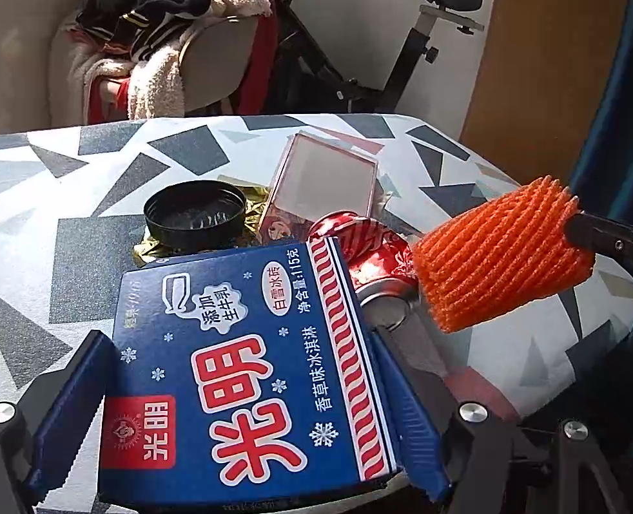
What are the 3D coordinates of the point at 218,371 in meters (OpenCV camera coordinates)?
(-0.027, 0.033, 0.106)

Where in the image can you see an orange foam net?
[503, 257]

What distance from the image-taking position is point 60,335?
0.255 meters

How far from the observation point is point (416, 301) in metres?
0.280

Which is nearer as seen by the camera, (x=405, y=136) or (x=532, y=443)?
(x=532, y=443)

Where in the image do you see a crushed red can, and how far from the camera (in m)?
[374,260], 0.311 m

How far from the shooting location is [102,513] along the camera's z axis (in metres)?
0.171

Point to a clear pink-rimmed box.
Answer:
[325, 183]

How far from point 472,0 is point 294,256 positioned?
1.172 m

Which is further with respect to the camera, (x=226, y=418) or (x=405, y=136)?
(x=405, y=136)

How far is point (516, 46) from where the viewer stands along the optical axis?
669mm

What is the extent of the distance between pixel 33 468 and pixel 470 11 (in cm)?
133.3

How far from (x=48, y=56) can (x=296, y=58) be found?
84.2 centimetres

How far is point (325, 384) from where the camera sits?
0.104 meters

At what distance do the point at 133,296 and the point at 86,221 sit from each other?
0.978ft

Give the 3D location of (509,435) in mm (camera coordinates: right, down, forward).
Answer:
(44, 39, 74)

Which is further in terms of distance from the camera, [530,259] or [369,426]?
[530,259]

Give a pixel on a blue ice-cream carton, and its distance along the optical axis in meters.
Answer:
[238, 379], 0.105 meters

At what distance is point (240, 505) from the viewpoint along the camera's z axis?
0.271ft

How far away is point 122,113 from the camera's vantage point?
2.855ft

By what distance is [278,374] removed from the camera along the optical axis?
0.106 metres

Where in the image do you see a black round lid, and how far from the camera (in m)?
[194,215], 0.357 m
